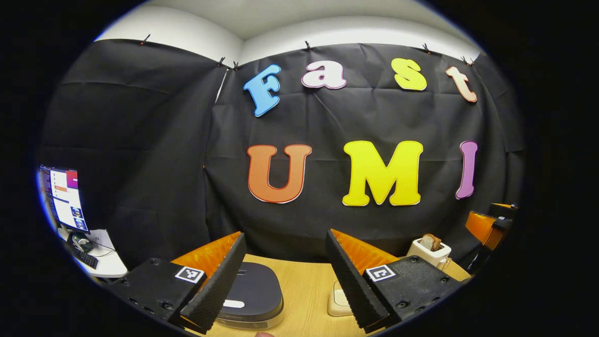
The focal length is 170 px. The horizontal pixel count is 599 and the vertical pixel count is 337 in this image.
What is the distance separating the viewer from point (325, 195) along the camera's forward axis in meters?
0.63

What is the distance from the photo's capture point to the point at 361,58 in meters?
0.62

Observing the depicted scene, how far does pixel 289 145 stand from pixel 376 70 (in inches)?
24.25

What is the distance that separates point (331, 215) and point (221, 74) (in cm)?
124.0

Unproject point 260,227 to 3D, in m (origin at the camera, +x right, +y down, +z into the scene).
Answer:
(-0.172, 0.305, 0.666)

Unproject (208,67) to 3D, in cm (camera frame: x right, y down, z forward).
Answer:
(-62.0, -79.9, 77.7)

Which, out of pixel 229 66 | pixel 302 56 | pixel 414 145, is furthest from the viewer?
pixel 229 66

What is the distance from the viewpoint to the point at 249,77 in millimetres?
862

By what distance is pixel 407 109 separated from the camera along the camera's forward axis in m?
0.53

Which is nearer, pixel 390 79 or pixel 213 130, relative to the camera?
pixel 390 79

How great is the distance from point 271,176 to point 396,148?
543 millimetres

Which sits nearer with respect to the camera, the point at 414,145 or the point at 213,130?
the point at 414,145

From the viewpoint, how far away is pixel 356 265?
0.09m

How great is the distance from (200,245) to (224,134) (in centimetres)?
75.6

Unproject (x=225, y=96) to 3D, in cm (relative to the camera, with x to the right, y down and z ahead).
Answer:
(-47.9, -54.4, 89.0)

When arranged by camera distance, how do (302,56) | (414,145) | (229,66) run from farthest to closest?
(229,66) > (302,56) > (414,145)

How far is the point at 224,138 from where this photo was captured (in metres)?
0.83

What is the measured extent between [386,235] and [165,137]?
116.7cm

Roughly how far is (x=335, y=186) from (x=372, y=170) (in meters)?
0.16

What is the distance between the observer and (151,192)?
0.55m

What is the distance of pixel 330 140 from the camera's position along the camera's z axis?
65.1 cm

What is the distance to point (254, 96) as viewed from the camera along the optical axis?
32.50 inches
